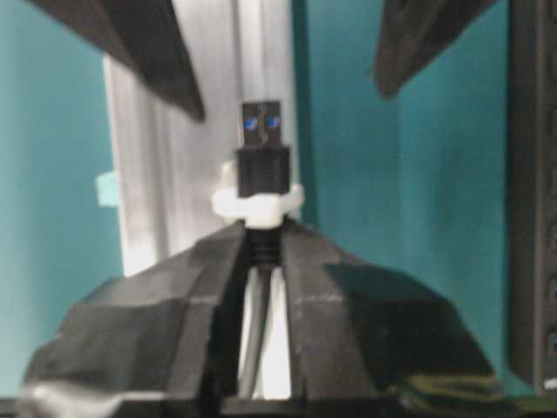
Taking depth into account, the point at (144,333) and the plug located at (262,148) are 8.8 cm apart.
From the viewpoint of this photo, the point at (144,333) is 7.1 cm away.
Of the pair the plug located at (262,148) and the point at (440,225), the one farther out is the point at (440,225).
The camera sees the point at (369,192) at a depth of 22.3 cm.
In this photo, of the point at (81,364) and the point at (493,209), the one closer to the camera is the point at (81,364).
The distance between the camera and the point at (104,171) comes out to 21.0 cm.
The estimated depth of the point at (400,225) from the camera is 22.6 cm.
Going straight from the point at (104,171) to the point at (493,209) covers 15.4 cm.
